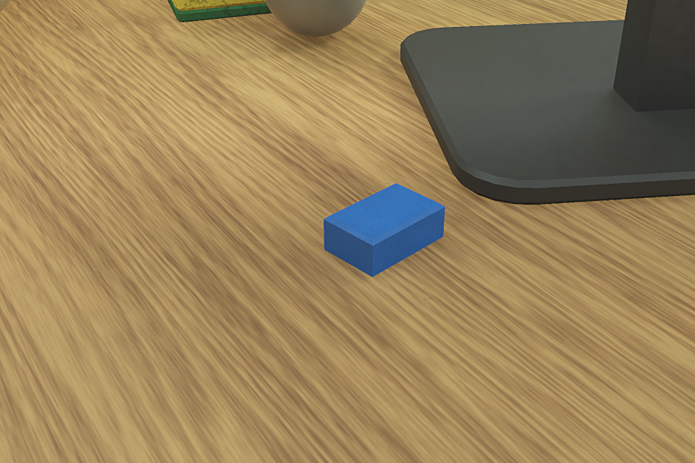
**Tell me which of the surface at [520, 60] and the block at [384, 228] is more distant from the lens.**
The surface at [520, 60]

**which of the surface at [522, 436] and the surface at [408, 155] does the camera see from farther away**
The surface at [408, 155]

**Tell me: the surface at [409, 255] or the surface at [552, 34], which is nearer the camera?**
The surface at [409, 255]

**Ranking the surface at [106, 3] and the surface at [287, 20] by distance from the camera, which comes out farther?**
The surface at [106, 3]

**Tell me how far it is between the block at [384, 228] and the surface at [520, 60]. Roughly is fine. Write numbers in words.**
One hundred seventy-two millimetres

